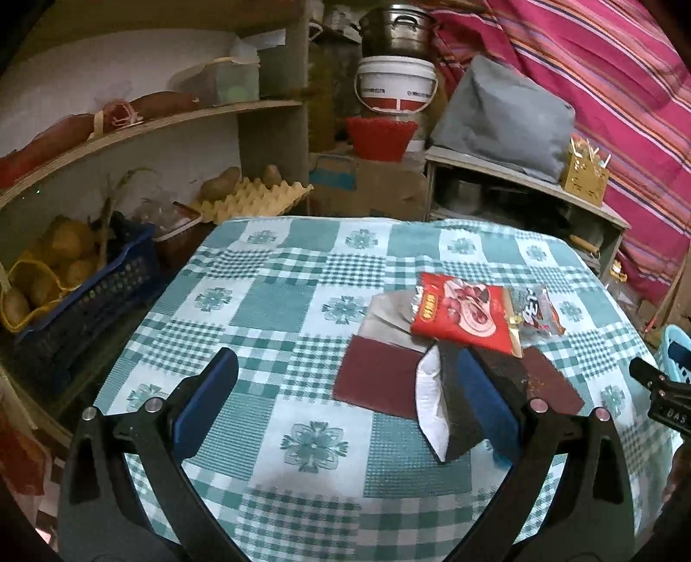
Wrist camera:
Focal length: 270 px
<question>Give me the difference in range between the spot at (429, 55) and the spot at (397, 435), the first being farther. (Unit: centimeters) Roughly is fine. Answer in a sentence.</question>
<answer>Behind the spot at (397, 435), at a greater camera distance, sits the spot at (429, 55), by 53 cm.</answer>
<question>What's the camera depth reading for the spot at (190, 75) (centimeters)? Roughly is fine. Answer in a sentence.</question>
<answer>In this image, the depth of the spot at (190, 75) is roughly 40 cm.</answer>
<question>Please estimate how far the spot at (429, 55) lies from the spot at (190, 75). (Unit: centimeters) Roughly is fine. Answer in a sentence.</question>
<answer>The real-world distance between the spot at (429, 55) and the spot at (190, 75) is approximately 83 cm.</answer>
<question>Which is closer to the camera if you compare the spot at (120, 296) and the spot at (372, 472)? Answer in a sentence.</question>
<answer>Checking the spot at (120, 296) against the spot at (372, 472), the one with less depth is the spot at (372, 472).</answer>
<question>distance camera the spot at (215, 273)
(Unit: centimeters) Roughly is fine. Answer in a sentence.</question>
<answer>In this image, the depth of the spot at (215, 273) is roughly 34 cm.</answer>
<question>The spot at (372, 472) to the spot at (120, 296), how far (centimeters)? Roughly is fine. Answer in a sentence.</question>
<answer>distance from the spot at (372, 472) to the spot at (120, 296) is roughly 45 cm</answer>
